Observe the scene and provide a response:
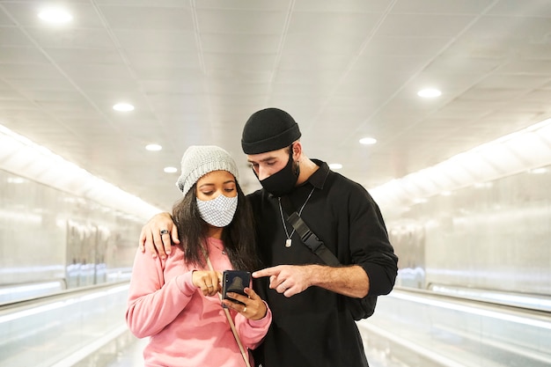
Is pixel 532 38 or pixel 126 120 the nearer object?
pixel 532 38

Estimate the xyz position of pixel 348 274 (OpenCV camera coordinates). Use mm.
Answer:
(311, 384, 2982)

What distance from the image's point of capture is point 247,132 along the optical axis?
127 inches

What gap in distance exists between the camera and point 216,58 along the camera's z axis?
8703mm

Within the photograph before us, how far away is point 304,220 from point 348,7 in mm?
4032

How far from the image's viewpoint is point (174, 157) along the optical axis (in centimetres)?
1719

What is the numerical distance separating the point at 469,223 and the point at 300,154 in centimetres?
1486

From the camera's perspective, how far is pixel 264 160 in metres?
3.28

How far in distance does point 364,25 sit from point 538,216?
26.1 ft

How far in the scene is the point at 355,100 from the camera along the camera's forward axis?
36.2ft

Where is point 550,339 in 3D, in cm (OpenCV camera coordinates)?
(367, 208, 939)

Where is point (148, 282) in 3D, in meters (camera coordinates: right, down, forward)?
(-0.56, 0.44, 3.10)

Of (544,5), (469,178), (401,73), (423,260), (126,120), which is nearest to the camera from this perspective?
(544,5)

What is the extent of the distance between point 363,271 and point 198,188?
85 cm

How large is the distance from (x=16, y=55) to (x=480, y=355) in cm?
829

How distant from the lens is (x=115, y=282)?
25172mm

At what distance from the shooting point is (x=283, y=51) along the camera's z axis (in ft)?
27.3

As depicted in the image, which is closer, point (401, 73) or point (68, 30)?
point (68, 30)

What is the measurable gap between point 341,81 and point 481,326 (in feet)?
16.2

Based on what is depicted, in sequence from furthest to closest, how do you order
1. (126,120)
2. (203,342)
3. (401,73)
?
(126,120)
(401,73)
(203,342)

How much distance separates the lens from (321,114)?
39.7ft

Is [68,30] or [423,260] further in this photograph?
[423,260]

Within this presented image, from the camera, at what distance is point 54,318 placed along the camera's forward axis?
1216 centimetres
